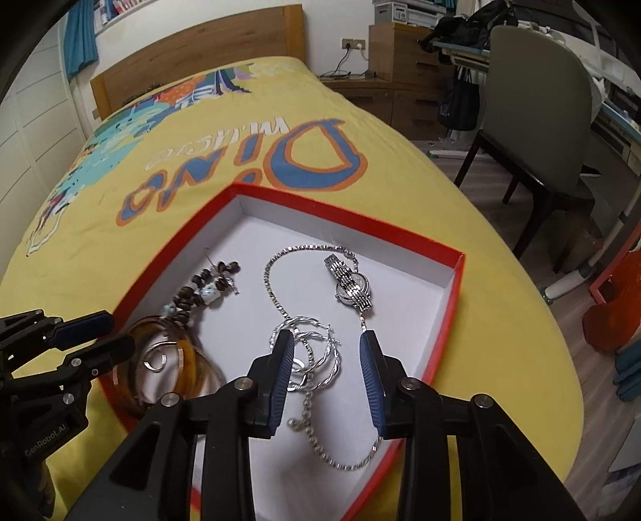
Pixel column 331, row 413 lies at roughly 12.8 cm from the camera.
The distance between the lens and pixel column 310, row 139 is 32.7 cm.
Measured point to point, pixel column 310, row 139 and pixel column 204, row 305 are 27.9 cm apart.
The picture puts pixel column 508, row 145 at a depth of 53.6 cm.
